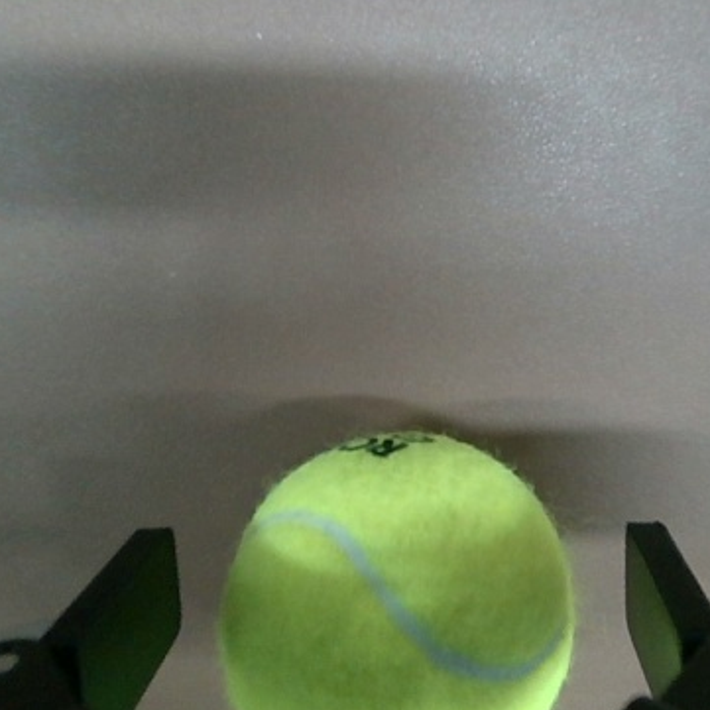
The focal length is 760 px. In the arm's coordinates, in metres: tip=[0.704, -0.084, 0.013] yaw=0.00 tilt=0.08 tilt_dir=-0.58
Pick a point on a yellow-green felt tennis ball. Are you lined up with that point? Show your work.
Yellow-green felt tennis ball: at (398, 579)
Going straight down, the gripper lands at: (402, 541)
Error right in the picture ≈ -0.001 m
Error up in the picture ≈ 0.014 m, ignoring height (the point only appears below the landing spot because of the viewpoint)
Picture right, in the arm's axes = (cos(yaw), sin(yaw)) = (cos(0.00), sin(0.00)) = (1.000, 0.000)
Picture up, in the arm's axes = (-sin(yaw), cos(yaw)) = (0.000, 1.000)
Move = error right · picture right + error up · picture up = -0.001 · (1.000, 0.000) + 0.014 · (0.000, 1.000) = (-0.001, 0.014) m
New position = tip + move = (0.704, -0.084) + (-0.001, 0.014) = (0.703, -0.070) m
Distance to move = √((-0.001)² + 0.014²) = 0.014 m
Lined up (within 0.02 m)? 0.014 < 0.02, so yes
